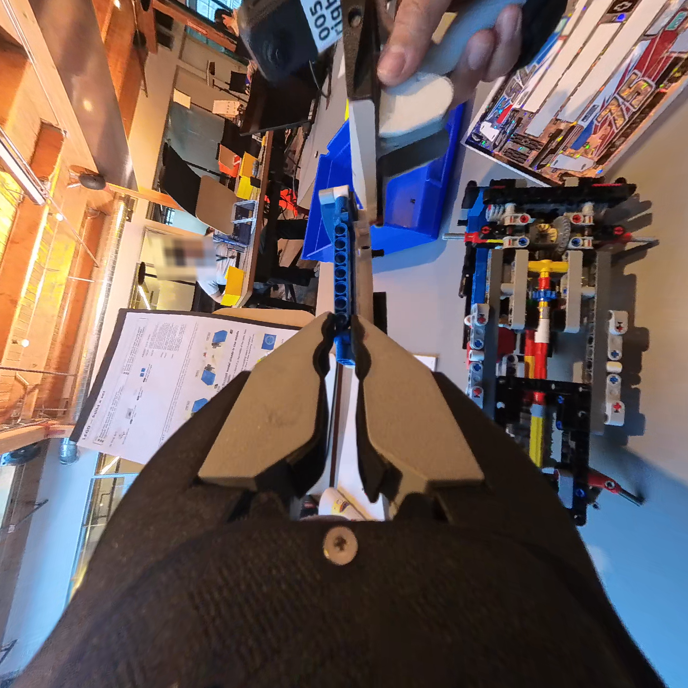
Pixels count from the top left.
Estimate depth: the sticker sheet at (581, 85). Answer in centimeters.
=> 25.4
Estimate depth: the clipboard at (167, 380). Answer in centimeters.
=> 55.2
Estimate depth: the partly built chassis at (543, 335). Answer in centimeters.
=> 19.1
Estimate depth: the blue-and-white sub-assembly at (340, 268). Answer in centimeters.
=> 14.8
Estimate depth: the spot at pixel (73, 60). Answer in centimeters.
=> 358.7
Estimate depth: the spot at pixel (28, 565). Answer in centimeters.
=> 449.6
